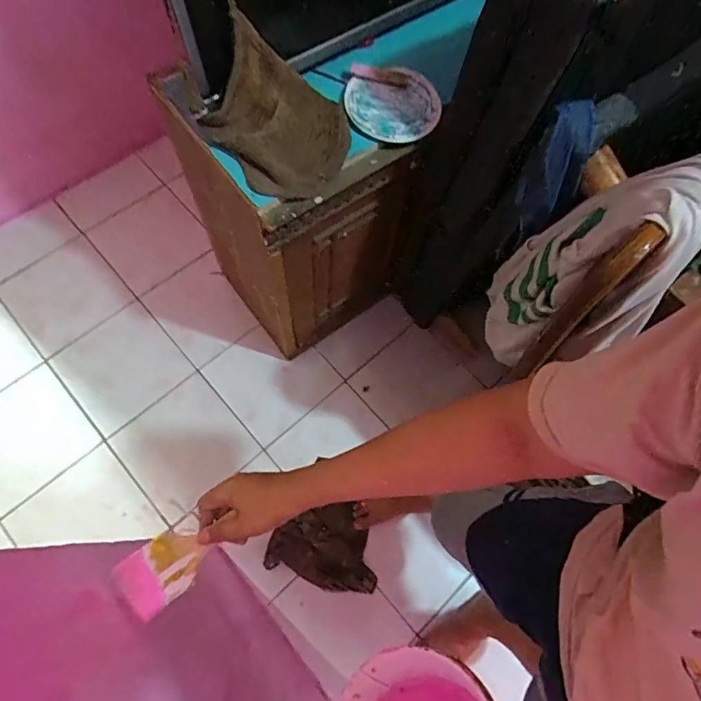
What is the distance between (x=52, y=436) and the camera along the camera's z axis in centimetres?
126.1

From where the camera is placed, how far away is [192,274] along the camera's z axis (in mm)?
1456

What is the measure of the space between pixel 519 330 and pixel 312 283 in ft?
1.714

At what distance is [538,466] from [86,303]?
139.9 cm

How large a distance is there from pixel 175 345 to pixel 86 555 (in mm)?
865

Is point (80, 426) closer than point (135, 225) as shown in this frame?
Yes

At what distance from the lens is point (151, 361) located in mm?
1319

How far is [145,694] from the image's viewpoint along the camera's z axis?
17.60 inches

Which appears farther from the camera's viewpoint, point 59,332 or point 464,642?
point 59,332

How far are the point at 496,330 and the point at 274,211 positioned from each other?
1.442 ft

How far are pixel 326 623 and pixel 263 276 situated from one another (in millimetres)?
842

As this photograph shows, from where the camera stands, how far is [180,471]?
1.244 meters

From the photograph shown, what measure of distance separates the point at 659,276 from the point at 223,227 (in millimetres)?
836

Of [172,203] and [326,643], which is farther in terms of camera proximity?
[172,203]

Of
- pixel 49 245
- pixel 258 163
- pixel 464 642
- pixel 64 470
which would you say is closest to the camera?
pixel 258 163

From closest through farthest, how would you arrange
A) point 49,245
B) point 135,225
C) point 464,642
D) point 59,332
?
1. point 464,642
2. point 59,332
3. point 49,245
4. point 135,225

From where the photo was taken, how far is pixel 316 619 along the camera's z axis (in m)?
1.134

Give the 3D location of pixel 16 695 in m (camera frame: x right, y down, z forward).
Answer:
(-0.221, 0.228, 0.312)

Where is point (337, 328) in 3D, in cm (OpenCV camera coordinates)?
(-3.8, -6.4, 139.4)

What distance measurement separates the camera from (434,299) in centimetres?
123.9

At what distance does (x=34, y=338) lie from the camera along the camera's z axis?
1367mm

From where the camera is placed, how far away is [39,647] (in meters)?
0.364

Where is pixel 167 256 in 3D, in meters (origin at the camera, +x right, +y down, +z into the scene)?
(-0.696, -0.357, 1.796)
